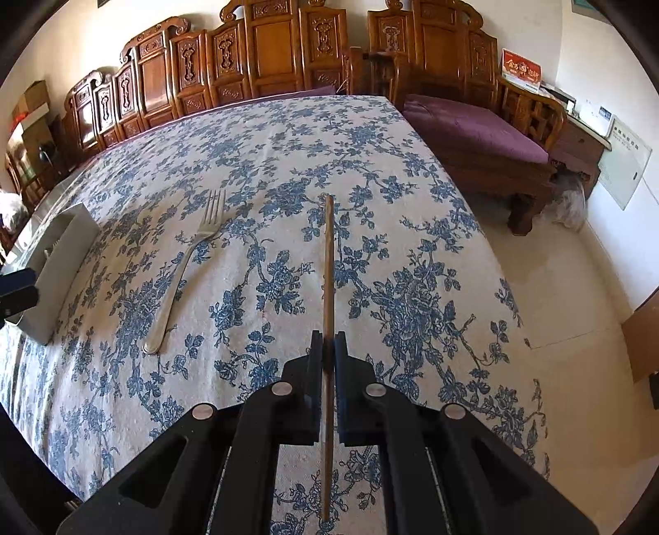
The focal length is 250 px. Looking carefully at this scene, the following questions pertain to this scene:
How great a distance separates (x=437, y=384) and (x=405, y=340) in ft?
0.124

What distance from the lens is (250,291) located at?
7.54 inches

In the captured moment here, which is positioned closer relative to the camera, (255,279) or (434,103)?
(255,279)

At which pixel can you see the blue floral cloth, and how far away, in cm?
[288,144], 34.4 cm

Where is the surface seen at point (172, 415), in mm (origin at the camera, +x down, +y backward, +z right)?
(95, -133, -108)

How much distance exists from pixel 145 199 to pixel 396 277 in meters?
0.361

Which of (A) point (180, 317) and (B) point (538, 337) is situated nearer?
(A) point (180, 317)

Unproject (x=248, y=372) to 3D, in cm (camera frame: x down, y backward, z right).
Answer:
(6.2, -15.4, -5.3)

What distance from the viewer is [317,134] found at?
363 millimetres

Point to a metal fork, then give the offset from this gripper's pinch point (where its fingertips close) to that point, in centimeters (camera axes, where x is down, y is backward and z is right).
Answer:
(181, 272), offset (-4.2, -7.7, -13.6)

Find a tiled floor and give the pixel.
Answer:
(556, 296)

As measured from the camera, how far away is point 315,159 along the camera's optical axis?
310mm

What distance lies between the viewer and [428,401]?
137 mm

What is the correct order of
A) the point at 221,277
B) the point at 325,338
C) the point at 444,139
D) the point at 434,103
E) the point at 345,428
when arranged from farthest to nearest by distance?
1. the point at 434,103
2. the point at 444,139
3. the point at 221,277
4. the point at 325,338
5. the point at 345,428

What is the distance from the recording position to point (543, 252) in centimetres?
87.2

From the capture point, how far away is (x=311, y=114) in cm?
43.3

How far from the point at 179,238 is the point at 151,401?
168 millimetres

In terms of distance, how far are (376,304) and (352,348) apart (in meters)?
0.038

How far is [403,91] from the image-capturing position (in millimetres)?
561

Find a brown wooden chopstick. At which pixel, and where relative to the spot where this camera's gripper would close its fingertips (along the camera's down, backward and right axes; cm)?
(328, 264), offset (-4.5, -3.2, -0.1)

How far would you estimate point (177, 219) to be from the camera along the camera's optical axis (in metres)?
0.255
